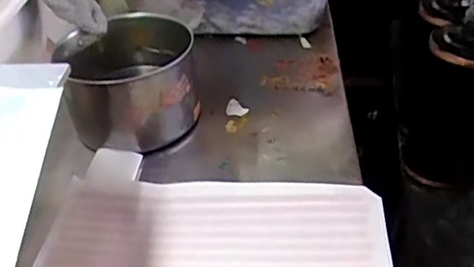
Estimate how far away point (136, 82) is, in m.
0.564
